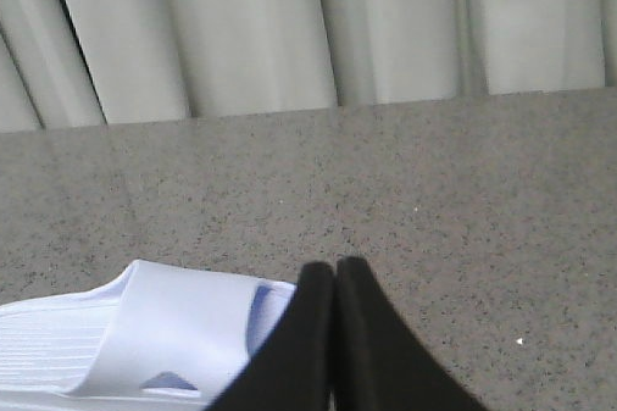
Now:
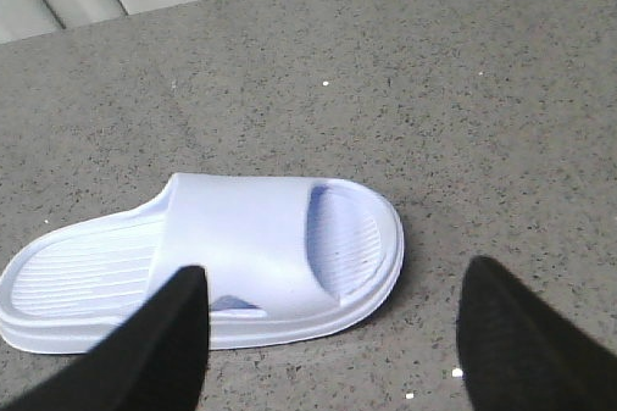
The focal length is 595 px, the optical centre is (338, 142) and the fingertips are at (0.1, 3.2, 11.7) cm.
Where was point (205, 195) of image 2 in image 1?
[160, 283]
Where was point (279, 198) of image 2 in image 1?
[227, 292]
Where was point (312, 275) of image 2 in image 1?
[250, 360]
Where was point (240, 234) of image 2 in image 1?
[189, 318]
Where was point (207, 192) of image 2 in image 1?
[163, 280]
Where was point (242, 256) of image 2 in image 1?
[187, 337]
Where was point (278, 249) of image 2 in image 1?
[220, 336]
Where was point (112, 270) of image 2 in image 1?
[59, 345]
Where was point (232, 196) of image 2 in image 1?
[185, 284]
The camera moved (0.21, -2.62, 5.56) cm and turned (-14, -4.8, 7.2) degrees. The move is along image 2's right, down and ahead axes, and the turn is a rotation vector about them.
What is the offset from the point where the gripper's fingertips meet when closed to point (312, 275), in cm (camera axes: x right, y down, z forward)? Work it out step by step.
Match in image 1: (250, 360)
Lens distortion: small
Without the rotation = (250, 360) rotated by (14, 4.8, -7.2) degrees = (321, 211)
Parallax in y = 211 − 275 = -64 px
Pixels from centre = 211 − 142 = 69 px
Depth = (focal length × move down − pixels from centre × move ahead) / parallax = (595 × (-2.62) − 69 × 5.56) / (-64) = (-1558.9 − 383.64) / (-64) = -1942.54 / (-64) = 30.4 cm
Right of the camera = (x − centre x) × depth / focal length = (312 − 338) × 30.4 / 595 = -1.3 cm
Down from the camera = (y − centre y) × depth / focal length = (275 − 142) × 30.4 / 595 = 6.8 cm
Offset = (right, down, depth) − fingertips = (-1.3, 6.8, 30.4) − (0.1, 3.2, 11.7) = (-1.4, 3.6, 18.7) cm
Would the fingertips close on that exact spot? no
